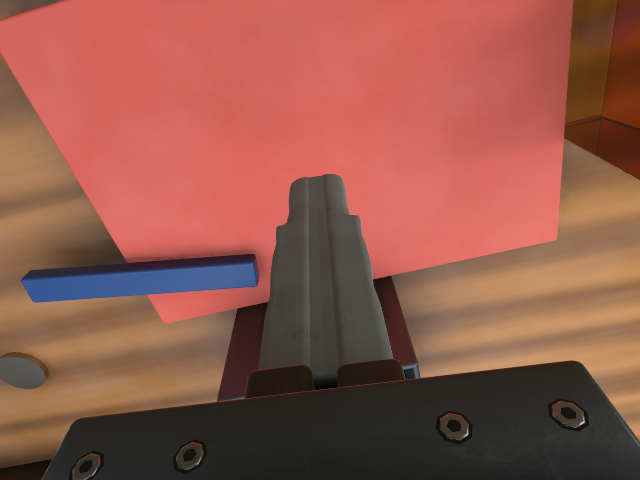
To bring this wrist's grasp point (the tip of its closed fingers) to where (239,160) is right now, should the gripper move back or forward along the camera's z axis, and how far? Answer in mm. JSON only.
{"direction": "forward", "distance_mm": 64}

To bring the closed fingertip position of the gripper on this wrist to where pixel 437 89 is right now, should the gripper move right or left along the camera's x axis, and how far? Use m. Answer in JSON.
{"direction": "right", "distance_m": 0.063}

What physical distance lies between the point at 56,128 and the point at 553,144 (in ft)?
0.912

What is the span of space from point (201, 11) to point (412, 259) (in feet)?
0.615

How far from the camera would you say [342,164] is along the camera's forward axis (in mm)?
234

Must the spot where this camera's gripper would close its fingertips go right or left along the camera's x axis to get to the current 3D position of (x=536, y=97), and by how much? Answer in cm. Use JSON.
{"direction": "right", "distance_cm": 11.8}

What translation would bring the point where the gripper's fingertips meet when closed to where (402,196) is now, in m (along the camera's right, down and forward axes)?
(0.051, -0.008, 0.078)

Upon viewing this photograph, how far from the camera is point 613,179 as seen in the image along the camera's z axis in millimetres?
267

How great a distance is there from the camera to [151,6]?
19.1 centimetres

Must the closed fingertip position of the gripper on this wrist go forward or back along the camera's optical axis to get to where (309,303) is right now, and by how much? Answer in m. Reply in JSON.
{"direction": "back", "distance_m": 0.070}

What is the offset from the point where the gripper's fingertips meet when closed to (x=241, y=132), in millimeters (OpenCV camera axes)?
(-43, -41, 55)

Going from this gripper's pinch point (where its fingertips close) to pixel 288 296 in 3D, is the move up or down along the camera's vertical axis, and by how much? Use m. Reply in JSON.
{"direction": "down", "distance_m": 0.033}

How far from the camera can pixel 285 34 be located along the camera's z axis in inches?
7.80

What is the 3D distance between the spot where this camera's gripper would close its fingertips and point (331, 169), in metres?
0.072

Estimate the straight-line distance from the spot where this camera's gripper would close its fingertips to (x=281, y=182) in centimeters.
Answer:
7.6

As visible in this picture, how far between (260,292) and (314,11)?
0.175 metres

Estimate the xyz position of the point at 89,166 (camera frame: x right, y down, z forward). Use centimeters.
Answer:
(-13.2, -4.2, 23.0)

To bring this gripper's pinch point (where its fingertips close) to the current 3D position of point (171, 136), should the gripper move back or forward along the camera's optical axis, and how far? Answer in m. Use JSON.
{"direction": "forward", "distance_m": 0.055}

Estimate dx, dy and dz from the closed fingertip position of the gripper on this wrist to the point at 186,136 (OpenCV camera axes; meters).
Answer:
(-0.073, -0.038, 0.056)

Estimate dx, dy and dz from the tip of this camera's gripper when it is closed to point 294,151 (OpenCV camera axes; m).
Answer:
(-0.014, -0.031, 0.062)
